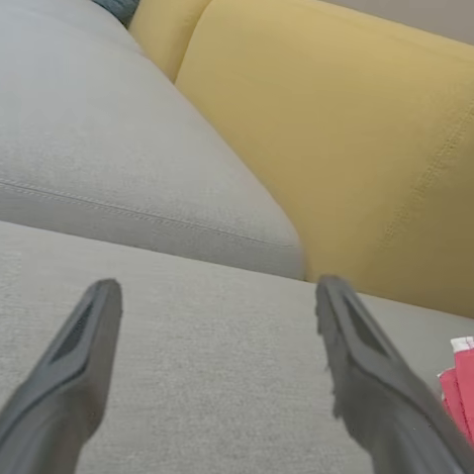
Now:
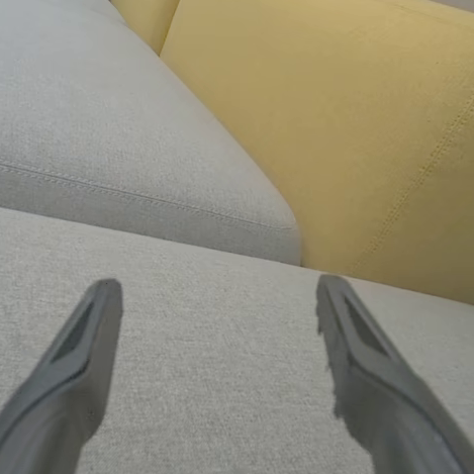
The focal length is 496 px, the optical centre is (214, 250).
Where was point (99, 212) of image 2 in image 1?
[115, 231]
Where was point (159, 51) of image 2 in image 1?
[174, 79]
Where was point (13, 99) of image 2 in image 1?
[39, 130]
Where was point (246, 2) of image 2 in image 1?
[255, 33]
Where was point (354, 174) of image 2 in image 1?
[353, 194]
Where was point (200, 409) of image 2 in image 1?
[195, 394]
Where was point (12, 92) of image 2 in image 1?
[38, 123]
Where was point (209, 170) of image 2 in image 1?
[217, 192]
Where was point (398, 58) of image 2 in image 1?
[393, 86]
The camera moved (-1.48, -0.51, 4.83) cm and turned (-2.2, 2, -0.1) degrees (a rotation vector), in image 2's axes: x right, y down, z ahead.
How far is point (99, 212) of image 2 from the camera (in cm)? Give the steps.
Same point in image 1: (115, 231)
Lens distortion: small
Corrected for the turn = (115, 231) rotated by (2.2, -2, 0.1) degrees = (97, 211)
Parallax in x = 97 − 99 = -2 px, too small to triangulate
Estimated depth ≈ 52.1 cm
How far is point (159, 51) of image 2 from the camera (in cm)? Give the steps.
Same point in image 1: (174, 79)
Lens distortion: small
Corrected for the turn = (174, 79) rotated by (2.2, -2, 0.1) degrees = (156, 57)
Parallax in y = 57 − 51 = 6 px, too small to triangulate
Estimated depth ≈ 155.6 cm
